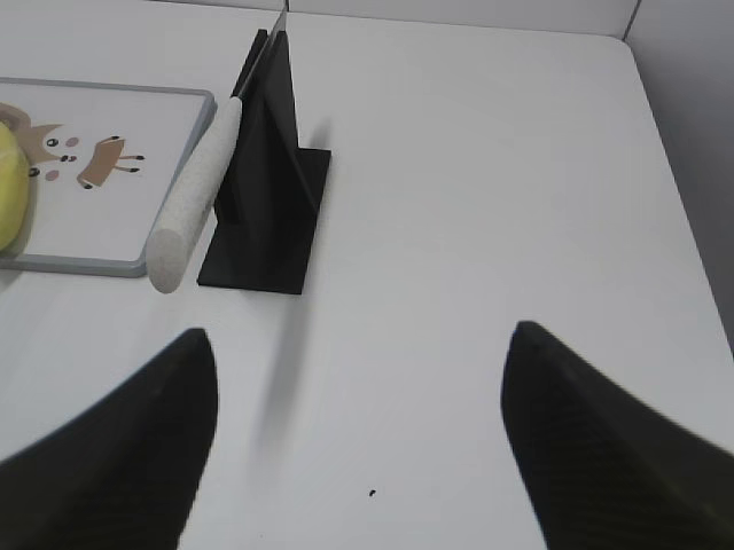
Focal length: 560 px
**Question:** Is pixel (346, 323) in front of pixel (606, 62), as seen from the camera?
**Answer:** Yes

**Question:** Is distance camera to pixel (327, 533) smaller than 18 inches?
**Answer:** Yes

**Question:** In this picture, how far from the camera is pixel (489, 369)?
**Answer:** 15.0 inches

